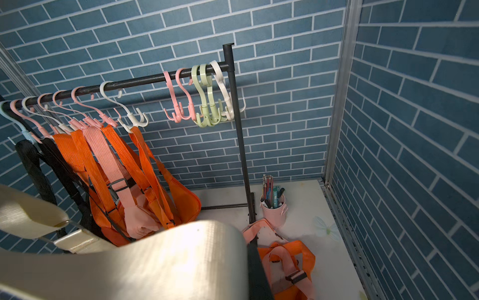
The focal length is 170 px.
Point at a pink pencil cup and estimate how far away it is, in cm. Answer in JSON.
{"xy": [275, 215], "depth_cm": 64.6}
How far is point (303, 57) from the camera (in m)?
0.588
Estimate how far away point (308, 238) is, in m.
0.632
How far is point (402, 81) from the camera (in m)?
0.382
